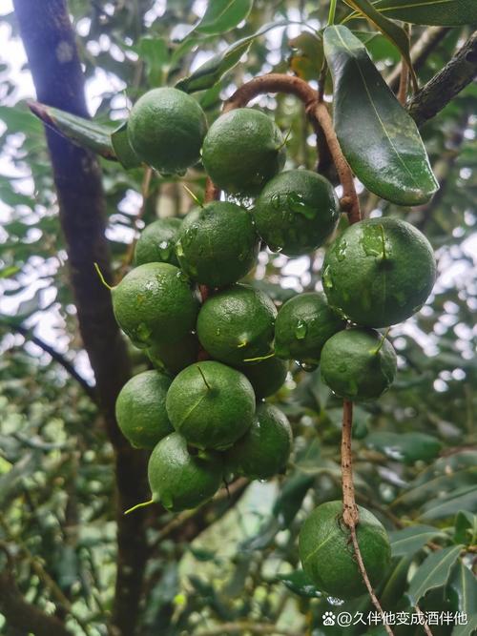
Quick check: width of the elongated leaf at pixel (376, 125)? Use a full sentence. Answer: Measured across, the elongated leaf at pixel (376, 125) comes to 0.9 in.
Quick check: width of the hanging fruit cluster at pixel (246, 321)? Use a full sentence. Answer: Measured across, the hanging fruit cluster at pixel (246, 321) comes to 4.4 in.
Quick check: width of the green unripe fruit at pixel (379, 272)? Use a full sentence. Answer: Measured across, the green unripe fruit at pixel (379, 272) comes to 1.4 in.
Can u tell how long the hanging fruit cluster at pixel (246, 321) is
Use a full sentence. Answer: Physically, the hanging fruit cluster at pixel (246, 321) is about 6.8 in in length.
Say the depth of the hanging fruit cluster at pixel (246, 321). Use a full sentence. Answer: The distance between the lens and the hanging fruit cluster at pixel (246, 321) is 12.0 in.
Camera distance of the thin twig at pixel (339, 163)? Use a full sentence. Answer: The thin twig at pixel (339, 163) is at a depth of 11.8 in.
